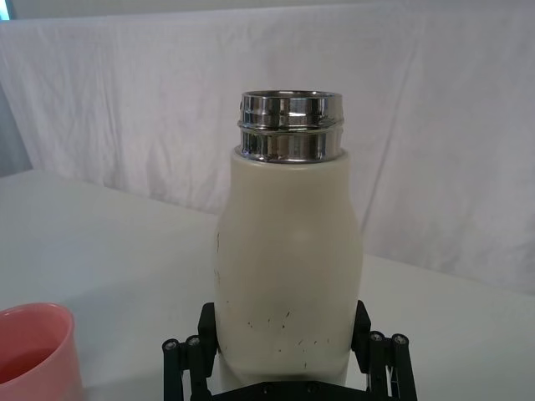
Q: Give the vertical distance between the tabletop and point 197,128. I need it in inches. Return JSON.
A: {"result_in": 5.1}
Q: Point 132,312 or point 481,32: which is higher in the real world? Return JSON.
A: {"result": "point 481,32"}
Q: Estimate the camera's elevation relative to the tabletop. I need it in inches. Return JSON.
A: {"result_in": 9.3}
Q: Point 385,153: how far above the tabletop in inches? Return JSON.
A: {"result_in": 5.0}
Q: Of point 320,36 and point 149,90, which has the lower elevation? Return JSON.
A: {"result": "point 149,90"}
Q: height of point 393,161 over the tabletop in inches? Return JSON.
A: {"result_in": 4.6}
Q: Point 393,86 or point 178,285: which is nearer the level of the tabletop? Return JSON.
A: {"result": "point 178,285"}
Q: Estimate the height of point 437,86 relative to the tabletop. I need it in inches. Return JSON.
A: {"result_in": 8.5}
